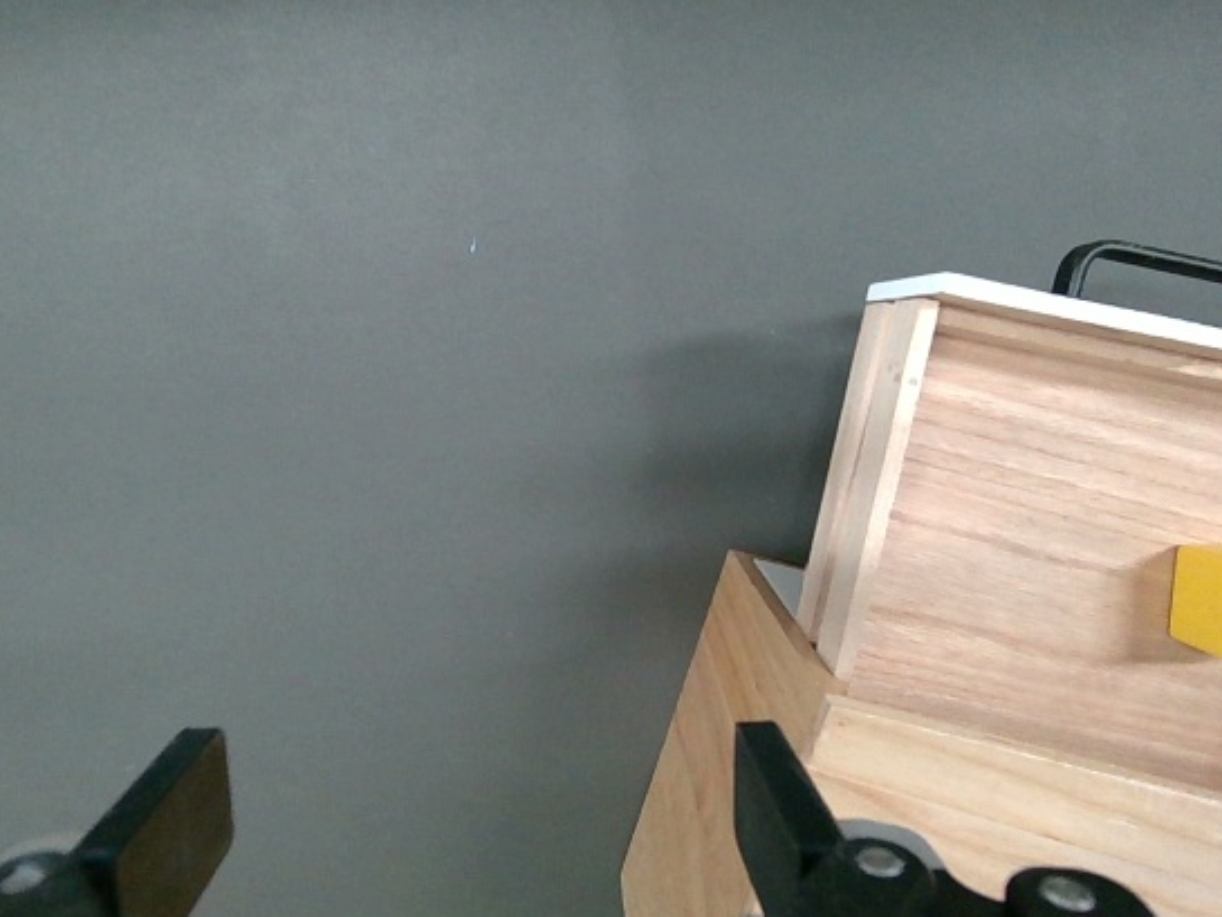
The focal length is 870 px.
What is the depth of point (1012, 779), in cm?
36.8
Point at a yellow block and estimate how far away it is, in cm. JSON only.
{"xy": [1214, 572], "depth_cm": 42.3}
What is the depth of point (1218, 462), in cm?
43.5
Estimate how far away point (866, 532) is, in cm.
39.1
